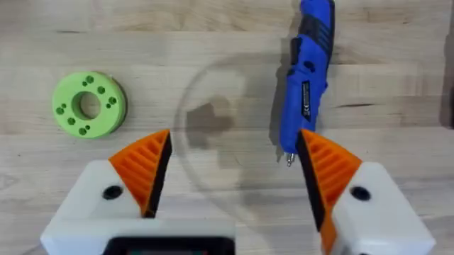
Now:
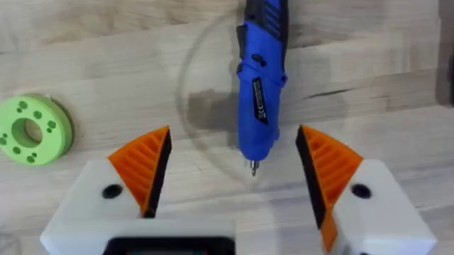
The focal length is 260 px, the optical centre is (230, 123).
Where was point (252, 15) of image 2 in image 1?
[307, 30]
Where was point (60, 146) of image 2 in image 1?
[115, 122]
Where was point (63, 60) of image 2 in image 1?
[132, 46]
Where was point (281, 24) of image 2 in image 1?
[329, 40]
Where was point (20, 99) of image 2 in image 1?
[88, 73]
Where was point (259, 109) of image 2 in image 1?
[305, 107]
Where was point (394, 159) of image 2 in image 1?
[404, 169]
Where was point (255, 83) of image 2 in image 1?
[304, 85]
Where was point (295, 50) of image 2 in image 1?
[332, 66]
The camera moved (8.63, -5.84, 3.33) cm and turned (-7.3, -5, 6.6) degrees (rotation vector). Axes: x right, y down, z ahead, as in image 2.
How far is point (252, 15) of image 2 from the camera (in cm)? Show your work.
Match in image 1: (307, 30)
Lens distortion: small
With the camera's turn undone = (307, 30) rotated by (7.3, 5, -6.6) degrees = (323, -23)
Shift in x = 323 - 252 = 71 px
Pixels from centre = 323 - 230 = 93 px
Depth = (focal length × move right - pixels from centre × move ahead) / shift = (260 × 8.63 - 93 × 3.33) / 71 = (2243.8 - 309.69) / 71 = 1934.11 / 71 = 27.2 cm
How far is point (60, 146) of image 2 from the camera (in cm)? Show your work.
Match in image 1: (115, 122)
Lens distortion: small
With the camera's turn undone = (115, 122) rotated by (7.3, 5, -6.6) degrees = (139, 101)
Shift in x = 139 - 60 = 79 px
Pixels from centre = 139 - 230 = -91 px
Depth = (focal length × move right - pixels from centre × move ahead) / shift = (260 × 8.63 - (-91) × 3.33) / 79 = (2243.8 - (-303.03)) / 79 = 2546.83 / 79 = 32.2 cm
